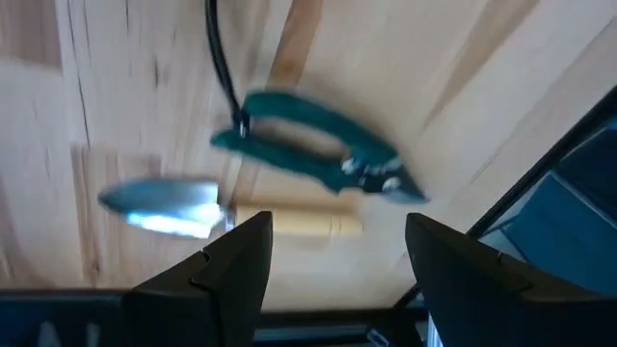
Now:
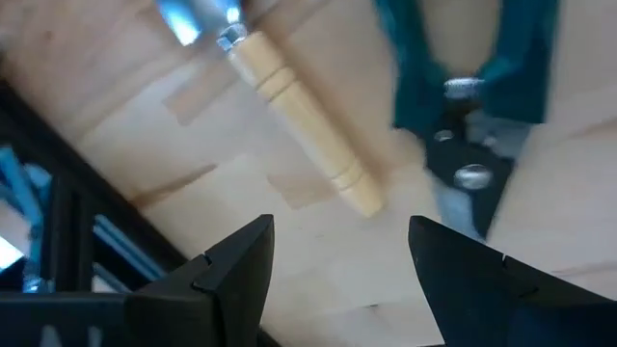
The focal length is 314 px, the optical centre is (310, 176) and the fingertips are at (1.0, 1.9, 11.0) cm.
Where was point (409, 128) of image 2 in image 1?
[345, 186]
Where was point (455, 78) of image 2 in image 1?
[344, 163]
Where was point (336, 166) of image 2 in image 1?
[325, 228]
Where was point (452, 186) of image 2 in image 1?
[387, 191]
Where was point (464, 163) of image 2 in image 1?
[383, 182]
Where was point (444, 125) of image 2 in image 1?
[358, 178]
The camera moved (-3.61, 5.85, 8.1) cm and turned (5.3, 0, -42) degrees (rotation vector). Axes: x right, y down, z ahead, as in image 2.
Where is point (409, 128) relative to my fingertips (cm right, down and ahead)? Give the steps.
Same point in image 1: (345, 186)
Lens distortion: small
Without the rotation = (345, 186) rotated by (-5.3, 0, 42) degrees = (319, 234)
Parallax in y = 234 - 128 = 106 px
Pixels from centre = 234 - 176 = 58 px
Depth = (focal length × move down - pixels from centre × move ahead) / parallax = (314 × 5.85 - 58 × 8.1) / 106 = (1836.9 - 469.8) / 106 = 1367.1 / 106 = 12.9 cm
Right of the camera = (x - centre x) × depth / focal length = (409 - 310) × 12.9 / 314 = 4.1 cm
Down from the camera = (y - centre y) × depth / focal length = (128 - 176) × 12.9 / 314 = -2.0 cm
Offset = (right, down, depth) - fingertips = (4.1, -2.0, 12.9) - (1.0, 1.9, 11.0) = (3.1, -3.9, 1.9) cm
Is that point where the fingertips would close? no
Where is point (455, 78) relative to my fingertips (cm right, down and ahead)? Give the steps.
Same point in image 1: (344, 163)
Lens distortion: small
Without the rotation = (344, 163) rotated by (-5.3, 0, 42) degrees = (334, 216)
Parallax in y = 216 - 78 = 138 px
Pixels from centre = 216 - 176 = 40 px
Depth = (focal length × move down - pixels from centre × move ahead) / parallax = (314 × 5.85 - 40 × 8.1) / 138 = (1836.9 - 324) / 138 = 1512.9 / 138 = 11.0 cm
Right of the camera = (x - centre x) × depth / focal length = (455 - 310) × 11.0 / 314 = 5.1 cm
Down from the camera = (y - centre y) × depth / focal length = (78 - 176) × 11.0 / 314 = -3.4 cm
Offset = (right, down, depth) - fingertips = (5.1, -3.4, 11.0) - (1.0, 1.9, 11.0) = (4.1, -5.3, 0.0) cm
Is that point where the fingertips would close? no
